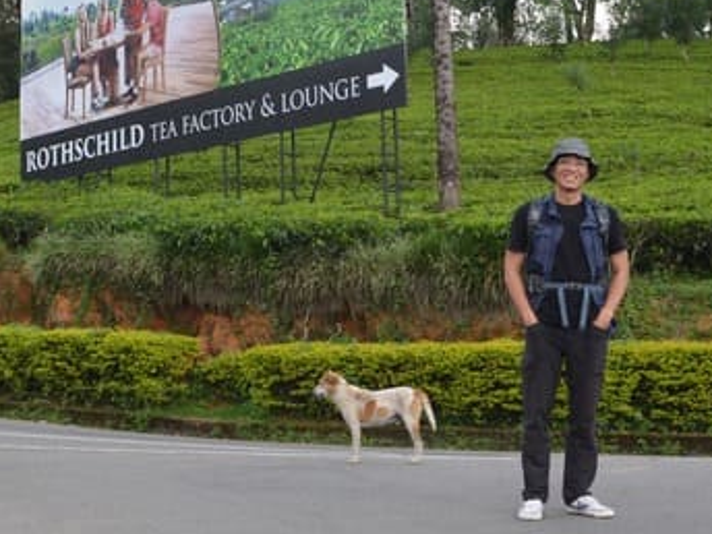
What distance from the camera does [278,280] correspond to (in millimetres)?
21981

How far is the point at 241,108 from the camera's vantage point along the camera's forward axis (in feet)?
87.1

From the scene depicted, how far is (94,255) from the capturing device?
972 inches

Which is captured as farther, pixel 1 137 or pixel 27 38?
pixel 1 137

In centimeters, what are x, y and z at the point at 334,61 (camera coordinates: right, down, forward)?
(-35, -336, 2462)

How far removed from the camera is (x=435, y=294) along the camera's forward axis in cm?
2063

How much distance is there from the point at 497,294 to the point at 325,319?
274 centimetres

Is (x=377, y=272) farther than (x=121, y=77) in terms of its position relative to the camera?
No

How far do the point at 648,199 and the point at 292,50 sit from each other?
671 cm

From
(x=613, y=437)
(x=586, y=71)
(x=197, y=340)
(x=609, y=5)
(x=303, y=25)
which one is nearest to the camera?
(x=613, y=437)

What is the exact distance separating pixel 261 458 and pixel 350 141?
21.8 meters

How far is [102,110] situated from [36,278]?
5029 millimetres

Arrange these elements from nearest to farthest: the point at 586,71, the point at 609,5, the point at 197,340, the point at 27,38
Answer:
the point at 197,340 → the point at 27,38 → the point at 586,71 → the point at 609,5

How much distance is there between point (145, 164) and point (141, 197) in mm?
6793

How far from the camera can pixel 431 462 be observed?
12734mm

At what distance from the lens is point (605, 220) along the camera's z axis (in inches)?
321

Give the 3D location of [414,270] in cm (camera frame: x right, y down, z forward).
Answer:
(80, 4, 2075)

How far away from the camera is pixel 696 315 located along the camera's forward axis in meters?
19.4

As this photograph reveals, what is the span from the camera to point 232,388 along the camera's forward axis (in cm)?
1972

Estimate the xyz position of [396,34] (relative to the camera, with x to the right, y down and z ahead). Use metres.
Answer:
(0.63, -3.66, 23.74)

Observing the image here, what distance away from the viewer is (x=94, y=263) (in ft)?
81.1

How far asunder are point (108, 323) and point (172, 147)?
483cm

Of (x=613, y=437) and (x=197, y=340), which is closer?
(x=613, y=437)
